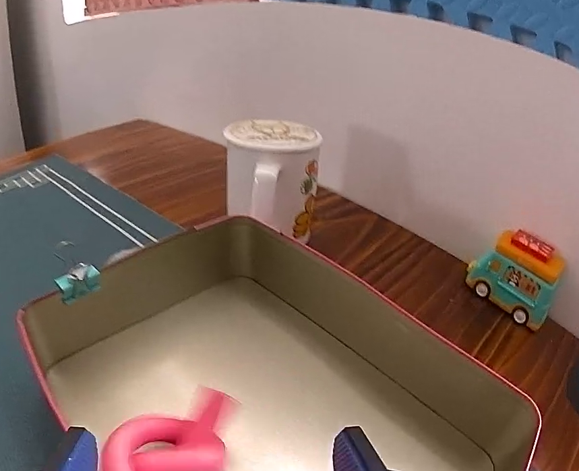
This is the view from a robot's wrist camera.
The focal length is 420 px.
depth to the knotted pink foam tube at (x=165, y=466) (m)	0.158
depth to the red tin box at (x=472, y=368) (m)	0.196
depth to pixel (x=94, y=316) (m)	0.236
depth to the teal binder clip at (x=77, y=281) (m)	0.215
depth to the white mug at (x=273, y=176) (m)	0.315
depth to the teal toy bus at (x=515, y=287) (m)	0.325
